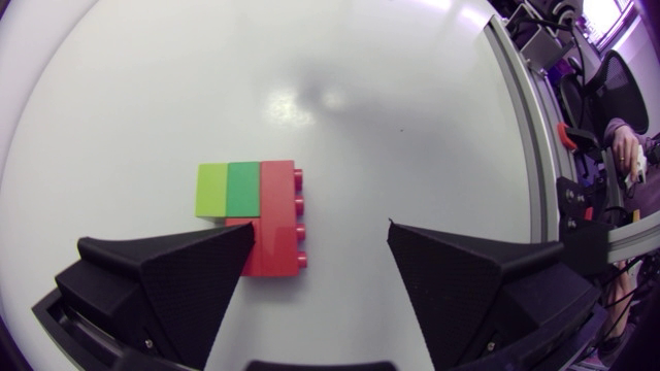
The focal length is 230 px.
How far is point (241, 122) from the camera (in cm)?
16.9
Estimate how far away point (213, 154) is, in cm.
15.9
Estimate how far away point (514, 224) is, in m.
0.163
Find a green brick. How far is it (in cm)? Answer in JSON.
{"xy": [243, 170], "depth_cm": 12.7}
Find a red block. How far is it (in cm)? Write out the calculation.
Location: (281, 178)
Opposite edges: (261, 218), (296, 218)
Apparent size = 296 − 261 = 35 px
Actual size ≈ 1.9 cm
Distance = focal length × actual size ÷ apparent size = 230 × 1.9 ÷ 35 = 12.5 cm
